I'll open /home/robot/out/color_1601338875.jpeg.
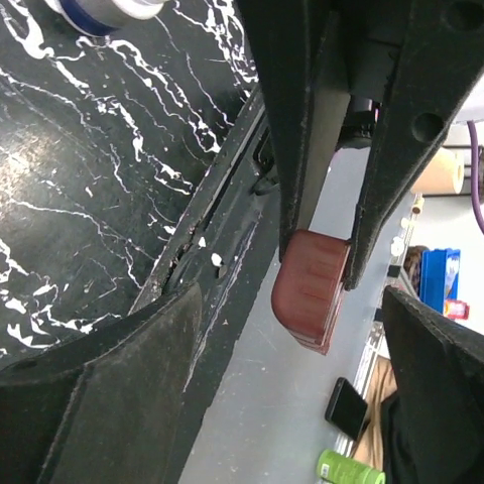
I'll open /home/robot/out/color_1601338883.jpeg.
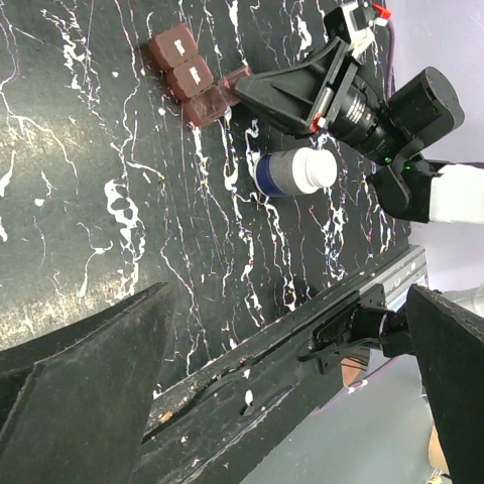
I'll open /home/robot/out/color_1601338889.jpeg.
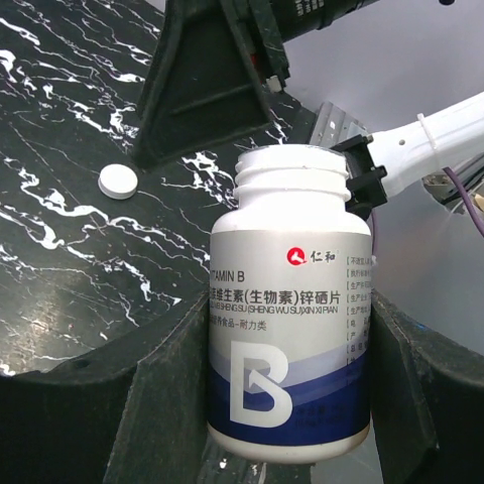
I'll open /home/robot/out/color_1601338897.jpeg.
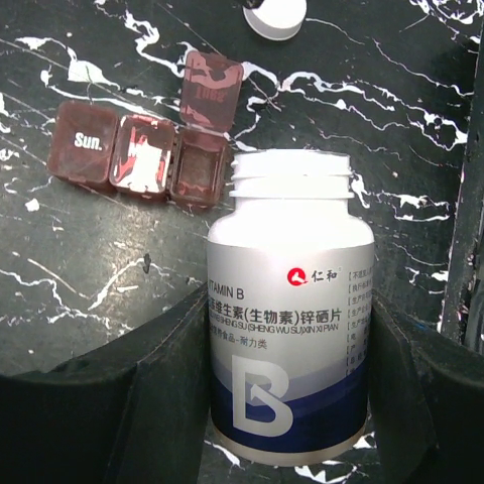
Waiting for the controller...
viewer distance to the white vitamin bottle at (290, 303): 9.9cm
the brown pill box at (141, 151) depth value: 20.2cm
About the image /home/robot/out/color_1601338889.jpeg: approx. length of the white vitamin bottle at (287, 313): 8.4cm
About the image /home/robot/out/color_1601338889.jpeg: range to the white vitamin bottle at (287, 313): 10.1cm
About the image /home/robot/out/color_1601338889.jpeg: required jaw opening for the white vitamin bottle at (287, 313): 4.7cm
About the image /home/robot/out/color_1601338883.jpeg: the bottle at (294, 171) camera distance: 41.4cm
